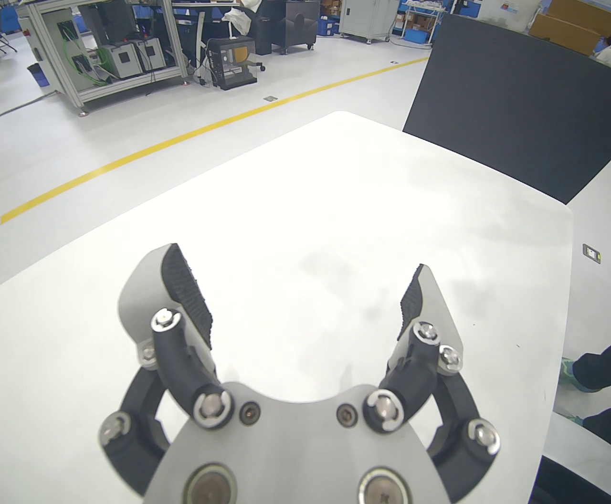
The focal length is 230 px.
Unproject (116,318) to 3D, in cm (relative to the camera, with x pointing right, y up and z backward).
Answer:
(-21.3, -7.4, -25.9)

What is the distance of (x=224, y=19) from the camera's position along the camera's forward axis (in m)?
2.27

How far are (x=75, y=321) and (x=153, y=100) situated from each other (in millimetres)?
2865

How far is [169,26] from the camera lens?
2.08m

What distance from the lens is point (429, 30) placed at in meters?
4.97

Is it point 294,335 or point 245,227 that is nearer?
point 294,335

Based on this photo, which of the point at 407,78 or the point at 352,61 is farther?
the point at 352,61

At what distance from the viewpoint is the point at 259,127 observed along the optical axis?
193.2cm

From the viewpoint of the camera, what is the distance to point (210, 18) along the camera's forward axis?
2.24 m

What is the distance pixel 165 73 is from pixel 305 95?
1516 millimetres

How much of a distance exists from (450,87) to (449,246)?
89.2cm

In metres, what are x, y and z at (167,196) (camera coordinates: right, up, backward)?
(-0.226, 0.101, -0.390)

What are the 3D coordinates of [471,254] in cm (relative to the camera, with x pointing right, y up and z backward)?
(26.2, 0.1, -33.5)

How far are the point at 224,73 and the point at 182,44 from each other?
0.63 m

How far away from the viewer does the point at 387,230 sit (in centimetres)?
36.0

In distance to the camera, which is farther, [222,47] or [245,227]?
[222,47]

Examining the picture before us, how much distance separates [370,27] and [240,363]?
21.205 feet

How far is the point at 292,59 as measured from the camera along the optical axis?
336.3 centimetres

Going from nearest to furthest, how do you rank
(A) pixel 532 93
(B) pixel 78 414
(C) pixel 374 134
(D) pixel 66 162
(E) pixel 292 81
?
(B) pixel 78 414
(C) pixel 374 134
(A) pixel 532 93
(D) pixel 66 162
(E) pixel 292 81

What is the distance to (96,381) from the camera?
21.7cm

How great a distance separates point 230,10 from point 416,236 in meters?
3.45

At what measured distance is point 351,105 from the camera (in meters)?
2.33

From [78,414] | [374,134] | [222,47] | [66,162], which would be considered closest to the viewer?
[78,414]
